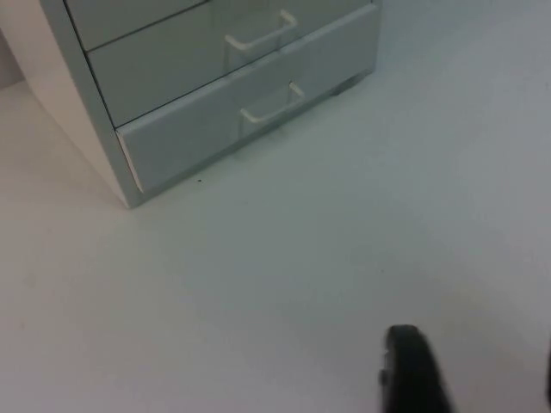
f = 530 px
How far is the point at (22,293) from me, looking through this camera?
47.4 centimeters

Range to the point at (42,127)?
62.3 centimeters

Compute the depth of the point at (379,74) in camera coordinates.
65.5 centimeters

